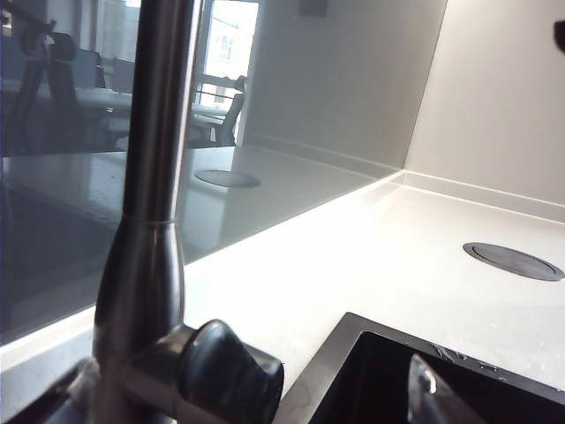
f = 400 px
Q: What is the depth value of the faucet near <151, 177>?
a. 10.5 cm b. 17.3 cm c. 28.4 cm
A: b.
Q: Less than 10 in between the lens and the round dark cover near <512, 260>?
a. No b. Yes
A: a.
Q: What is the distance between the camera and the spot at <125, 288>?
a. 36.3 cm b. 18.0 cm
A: b.
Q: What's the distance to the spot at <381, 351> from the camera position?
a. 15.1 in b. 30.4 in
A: a.
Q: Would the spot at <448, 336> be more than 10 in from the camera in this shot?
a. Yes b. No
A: a.
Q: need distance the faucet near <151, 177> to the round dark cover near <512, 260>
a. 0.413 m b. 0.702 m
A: b.
